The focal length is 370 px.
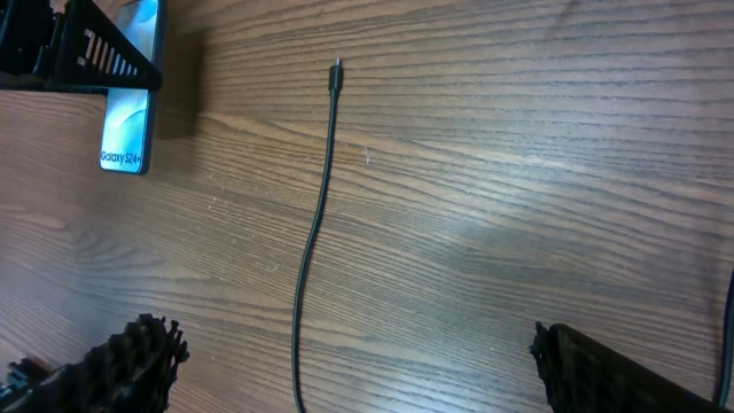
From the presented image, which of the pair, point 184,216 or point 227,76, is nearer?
point 227,76

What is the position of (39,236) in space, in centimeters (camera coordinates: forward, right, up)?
(50.0, -44.0, -4.4)

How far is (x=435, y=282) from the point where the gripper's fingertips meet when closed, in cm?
20.1

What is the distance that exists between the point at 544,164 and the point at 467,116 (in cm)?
6.4

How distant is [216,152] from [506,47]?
279 millimetres

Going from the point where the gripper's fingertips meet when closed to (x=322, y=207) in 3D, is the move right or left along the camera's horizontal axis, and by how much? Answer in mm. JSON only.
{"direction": "left", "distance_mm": 35}

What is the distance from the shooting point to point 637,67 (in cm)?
23.4

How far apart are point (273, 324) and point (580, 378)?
1.007ft

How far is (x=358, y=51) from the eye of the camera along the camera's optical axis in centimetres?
31.0

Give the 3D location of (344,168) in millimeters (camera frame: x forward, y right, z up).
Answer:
(316, -16, 31)

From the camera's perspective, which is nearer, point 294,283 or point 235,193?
point 294,283

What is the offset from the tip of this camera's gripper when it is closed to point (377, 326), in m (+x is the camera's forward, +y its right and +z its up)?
(0.210, 0.012, -0.065)

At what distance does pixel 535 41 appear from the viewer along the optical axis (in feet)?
0.843

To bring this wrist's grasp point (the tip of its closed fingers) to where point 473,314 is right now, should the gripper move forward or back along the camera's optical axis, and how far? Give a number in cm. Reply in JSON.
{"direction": "forward", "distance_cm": 18.0}

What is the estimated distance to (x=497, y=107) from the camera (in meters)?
0.267

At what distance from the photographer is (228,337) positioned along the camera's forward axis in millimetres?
368

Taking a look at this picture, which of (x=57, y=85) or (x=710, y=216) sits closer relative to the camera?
(x=710, y=216)

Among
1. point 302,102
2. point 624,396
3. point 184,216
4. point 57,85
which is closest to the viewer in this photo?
point 624,396

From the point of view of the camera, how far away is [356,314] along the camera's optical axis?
313mm

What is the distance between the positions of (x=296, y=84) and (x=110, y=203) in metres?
0.284

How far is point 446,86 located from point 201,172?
0.257m

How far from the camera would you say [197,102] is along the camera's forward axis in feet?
1.256

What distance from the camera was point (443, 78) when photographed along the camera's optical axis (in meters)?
0.283

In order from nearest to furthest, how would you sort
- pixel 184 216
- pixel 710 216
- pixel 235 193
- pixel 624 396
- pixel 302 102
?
pixel 624 396
pixel 710 216
pixel 302 102
pixel 235 193
pixel 184 216

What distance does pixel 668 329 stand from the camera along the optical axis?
0.750 ft

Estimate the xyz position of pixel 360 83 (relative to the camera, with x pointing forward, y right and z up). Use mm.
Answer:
(310, -3, 101)

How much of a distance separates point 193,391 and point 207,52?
0.353m
